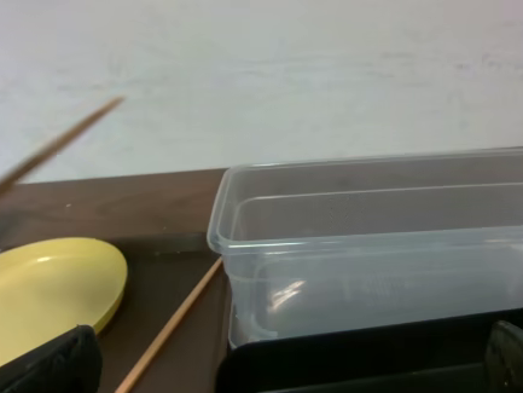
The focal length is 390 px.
The black tray at (387,370) — how far ahead of the fingertips along the approach axis?
1) 13.2 cm
2) 19.1 cm
1) 13.2 cm
To center the gripper on the black tray at (387,370), go left or right?
1) left
2) right
2) right
In the wrist camera image, does the gripper need to move up or down to point straight at the black tray at (387,370)?
1) down
2) up
1) down
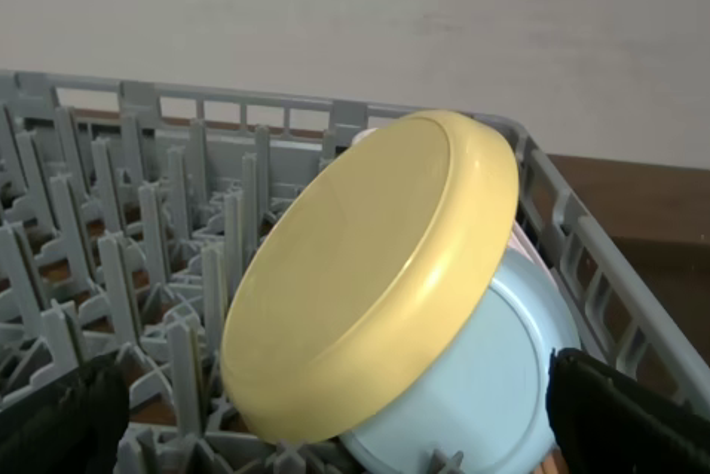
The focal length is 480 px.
The plate at (372,274) — how far ahead of the fingertips along the approach axis?
1) 8.0 cm
2) 15.5 cm
1) 8.0 cm
To center the gripper on the plate at (372,274), go left or right?
1) left
2) right
2) right
